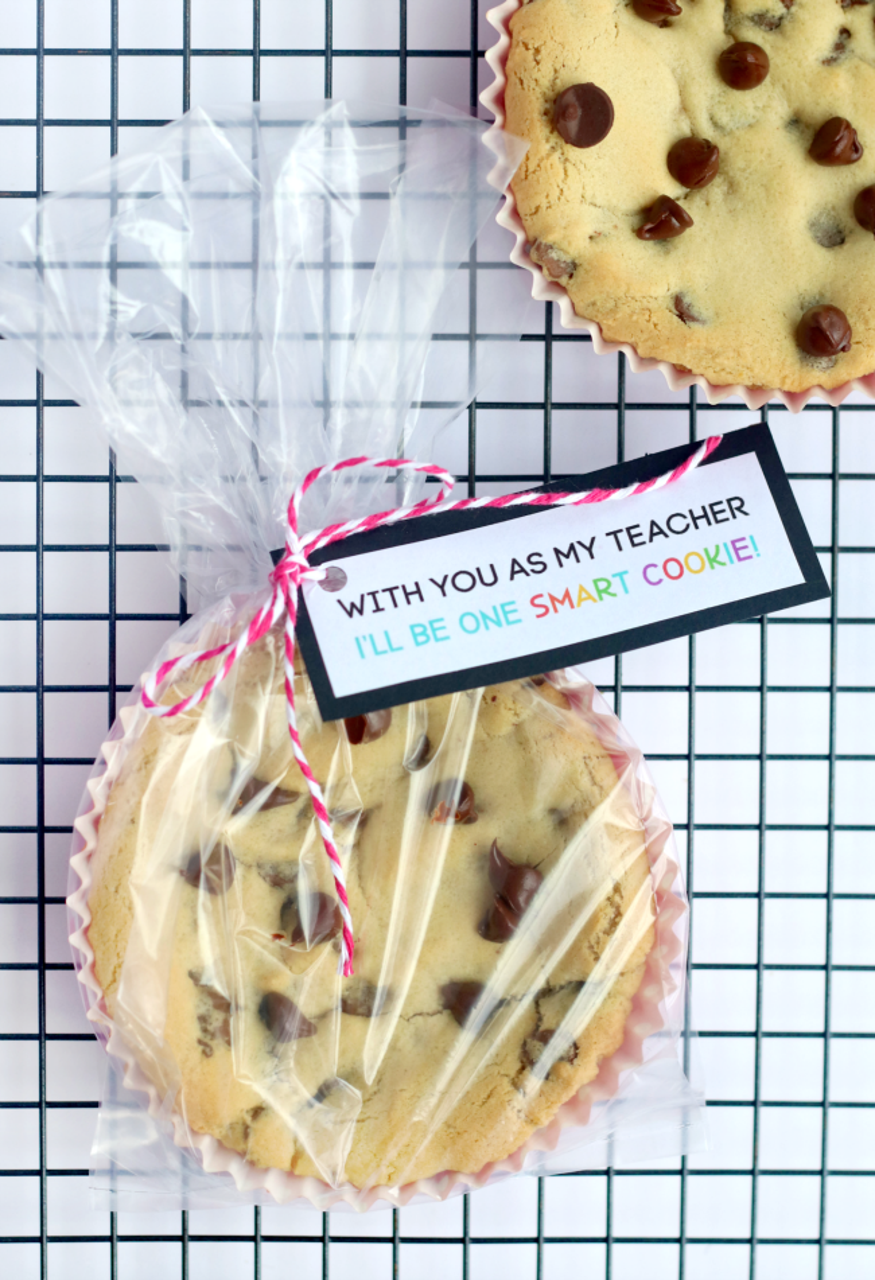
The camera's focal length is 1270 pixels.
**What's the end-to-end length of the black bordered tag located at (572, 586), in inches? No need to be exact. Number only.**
3

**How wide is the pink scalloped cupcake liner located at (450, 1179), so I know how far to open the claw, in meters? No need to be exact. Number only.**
0.10

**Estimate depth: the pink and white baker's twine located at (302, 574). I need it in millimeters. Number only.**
209

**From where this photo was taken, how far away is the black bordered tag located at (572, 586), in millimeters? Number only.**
220

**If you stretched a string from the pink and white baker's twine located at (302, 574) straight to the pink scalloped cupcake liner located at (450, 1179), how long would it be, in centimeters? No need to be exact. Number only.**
11

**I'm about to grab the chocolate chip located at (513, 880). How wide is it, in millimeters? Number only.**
8

